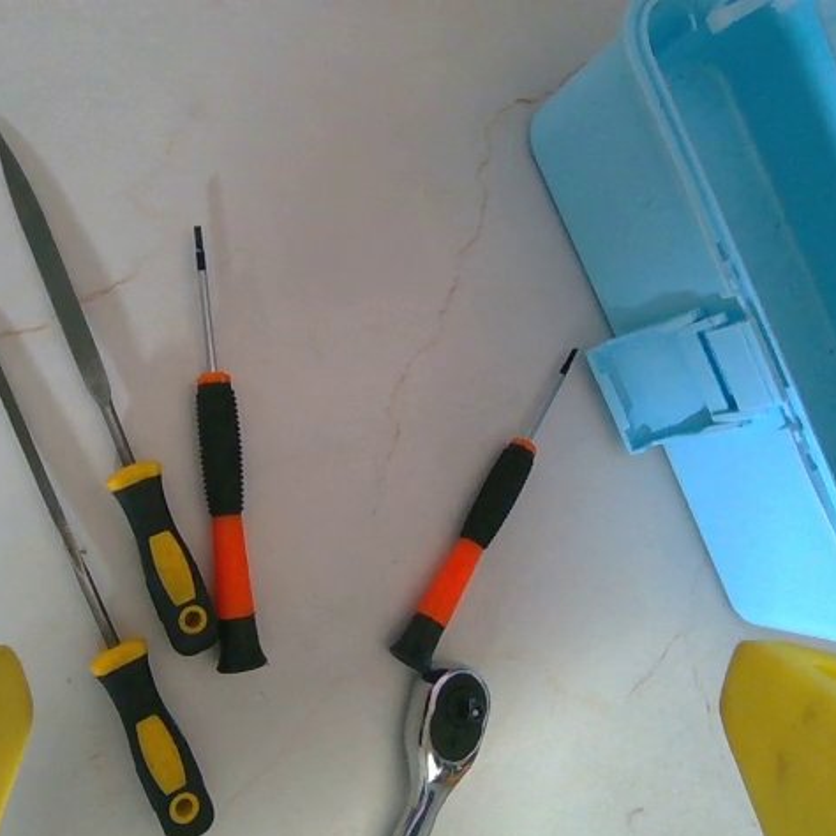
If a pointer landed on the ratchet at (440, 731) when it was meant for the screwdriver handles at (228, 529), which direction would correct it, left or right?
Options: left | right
left
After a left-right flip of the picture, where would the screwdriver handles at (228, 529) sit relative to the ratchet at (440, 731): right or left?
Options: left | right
right
